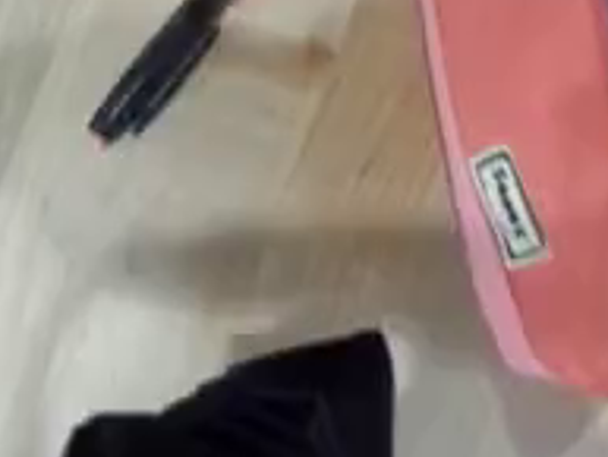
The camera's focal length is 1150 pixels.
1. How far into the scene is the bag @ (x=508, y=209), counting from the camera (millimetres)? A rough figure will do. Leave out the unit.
335
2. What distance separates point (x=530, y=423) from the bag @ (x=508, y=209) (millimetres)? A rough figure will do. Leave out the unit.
86
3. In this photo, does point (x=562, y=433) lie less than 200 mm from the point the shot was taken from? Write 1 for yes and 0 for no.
0
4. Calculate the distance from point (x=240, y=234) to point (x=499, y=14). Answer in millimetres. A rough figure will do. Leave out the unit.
121
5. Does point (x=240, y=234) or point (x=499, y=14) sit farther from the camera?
point (x=240, y=234)
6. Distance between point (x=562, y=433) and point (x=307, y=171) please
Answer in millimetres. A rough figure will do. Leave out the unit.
124
